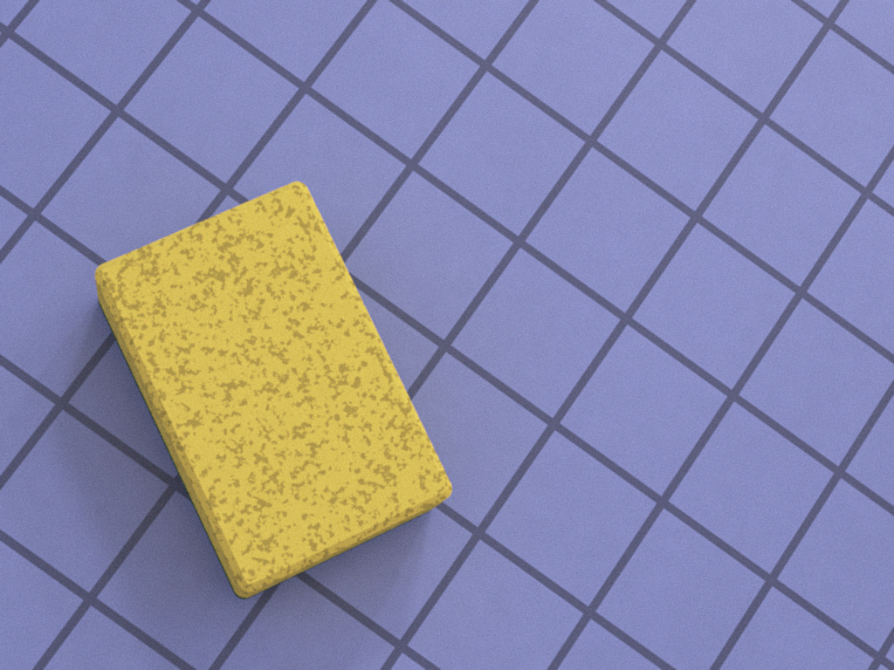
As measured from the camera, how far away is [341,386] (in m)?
0.529

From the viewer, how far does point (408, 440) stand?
529 mm

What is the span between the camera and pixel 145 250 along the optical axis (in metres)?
0.528

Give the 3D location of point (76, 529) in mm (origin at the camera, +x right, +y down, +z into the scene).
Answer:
(-108, 57, 547)

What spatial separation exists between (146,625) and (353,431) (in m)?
0.086

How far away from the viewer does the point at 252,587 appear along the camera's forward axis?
1.690 ft

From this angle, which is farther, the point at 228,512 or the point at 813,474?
the point at 813,474

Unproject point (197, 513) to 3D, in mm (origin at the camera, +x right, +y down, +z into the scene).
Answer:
(-73, 52, 548)

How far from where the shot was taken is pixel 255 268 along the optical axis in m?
0.532

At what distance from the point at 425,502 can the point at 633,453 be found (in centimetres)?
8.2

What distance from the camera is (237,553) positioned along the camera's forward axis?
515mm

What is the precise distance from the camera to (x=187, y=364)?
52.3cm

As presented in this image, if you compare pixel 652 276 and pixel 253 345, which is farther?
pixel 652 276

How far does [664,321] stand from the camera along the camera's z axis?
587mm

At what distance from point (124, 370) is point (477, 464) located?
11.0 centimetres

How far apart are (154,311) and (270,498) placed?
62 millimetres

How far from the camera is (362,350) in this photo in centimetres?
53.2

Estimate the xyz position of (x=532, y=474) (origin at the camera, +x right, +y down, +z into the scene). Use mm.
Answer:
(26, 42, 571)

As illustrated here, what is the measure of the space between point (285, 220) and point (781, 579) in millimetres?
189

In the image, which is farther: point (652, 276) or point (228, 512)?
point (652, 276)

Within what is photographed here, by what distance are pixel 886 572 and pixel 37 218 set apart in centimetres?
28.2
